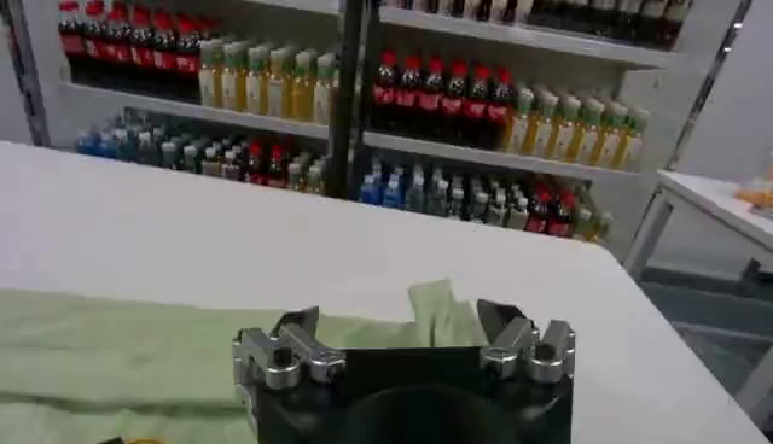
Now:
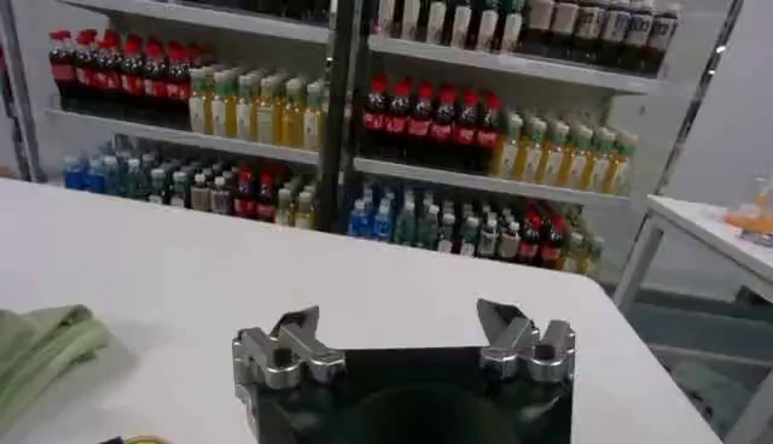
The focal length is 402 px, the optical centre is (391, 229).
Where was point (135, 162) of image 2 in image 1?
[146, 135]
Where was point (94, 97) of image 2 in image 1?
[105, 69]
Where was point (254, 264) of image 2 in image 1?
[274, 229]
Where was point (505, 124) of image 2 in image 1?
[516, 99]
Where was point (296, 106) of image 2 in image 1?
[306, 79]
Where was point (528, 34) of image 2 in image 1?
[541, 5]
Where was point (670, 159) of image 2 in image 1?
[683, 135]
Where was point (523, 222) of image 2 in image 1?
[532, 198]
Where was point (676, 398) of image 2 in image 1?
[682, 357]
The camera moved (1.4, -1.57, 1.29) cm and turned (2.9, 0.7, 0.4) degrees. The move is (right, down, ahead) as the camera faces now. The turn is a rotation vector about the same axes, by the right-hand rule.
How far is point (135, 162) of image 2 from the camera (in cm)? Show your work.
Same point in image 1: (146, 135)
Lens distortion: small
With the camera's turn undone = (146, 135) rotated by (-2.9, -0.7, -0.4) degrees = (141, 157)
Parallax in x = 141 - 135 = 6 px, too small to triangulate
Depth by eye ≈ 131.9 cm
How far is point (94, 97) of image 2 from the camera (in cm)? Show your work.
Same point in image 1: (105, 69)
Lens distortion: small
With the camera's turn undone = (105, 69) rotated by (-2.9, -0.7, -0.4) degrees = (102, 93)
Parallax in x = 102 - 94 = 8 px, too small to triangulate
Depth by eye ≈ 125.5 cm
